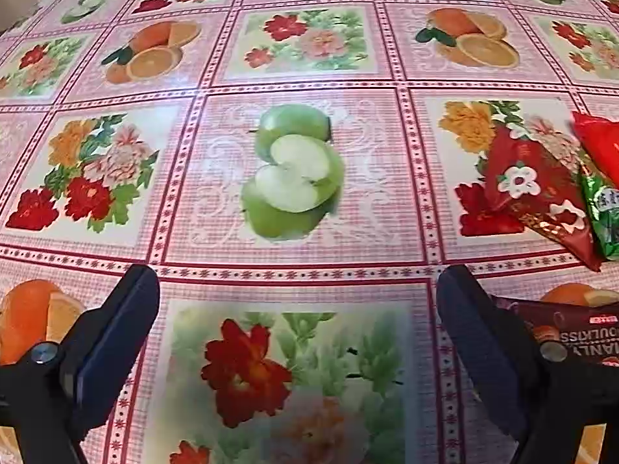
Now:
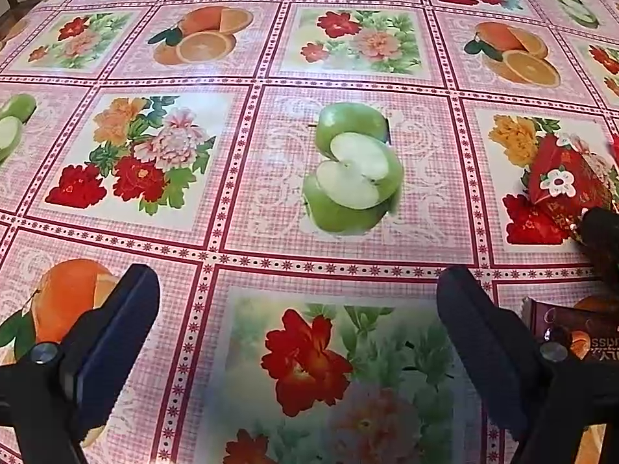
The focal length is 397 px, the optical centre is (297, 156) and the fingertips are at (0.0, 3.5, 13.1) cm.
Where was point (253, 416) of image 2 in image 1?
[195, 427]
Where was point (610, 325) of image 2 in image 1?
[582, 317]
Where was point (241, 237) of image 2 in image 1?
[181, 249]
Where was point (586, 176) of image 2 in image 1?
[549, 158]
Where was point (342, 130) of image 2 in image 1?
[282, 133]
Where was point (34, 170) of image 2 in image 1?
out of view
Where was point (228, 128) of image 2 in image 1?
[171, 141]
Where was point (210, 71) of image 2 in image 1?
[157, 86]
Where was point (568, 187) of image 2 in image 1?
[528, 171]
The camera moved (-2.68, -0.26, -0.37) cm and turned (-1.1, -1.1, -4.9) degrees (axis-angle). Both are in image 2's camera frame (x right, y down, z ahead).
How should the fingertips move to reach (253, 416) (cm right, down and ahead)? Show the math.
Same point in image 1: (195, 427)
Lens distortion: too large to triangulate
Estimated depth ≈ 12.2 cm
Right of the camera ≈ -1.6 cm
Down from the camera ≈ 9.5 cm
From the fingertips = (right, down, depth) - fingertips = (-1.6, 9.5, 12.2) - (0.0, 3.5, 13.1) = (-1.6, 6.0, -0.9) cm
Would the fingertips close on that exact spot? no
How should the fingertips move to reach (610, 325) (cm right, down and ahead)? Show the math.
Same point in image 1: (582, 317)
Lens distortion: too large to triangulate
Estimated depth ≈ 12.1 cm
Right of the camera ≈ 13.7 cm
Down from the camera ≈ 7.4 cm
From the fingertips = (right, down, depth) - fingertips = (13.7, 7.4, 12.1) - (0.0, 3.5, 13.1) = (13.7, 3.9, -1.0) cm
Would the fingertips close on that exact spot? no
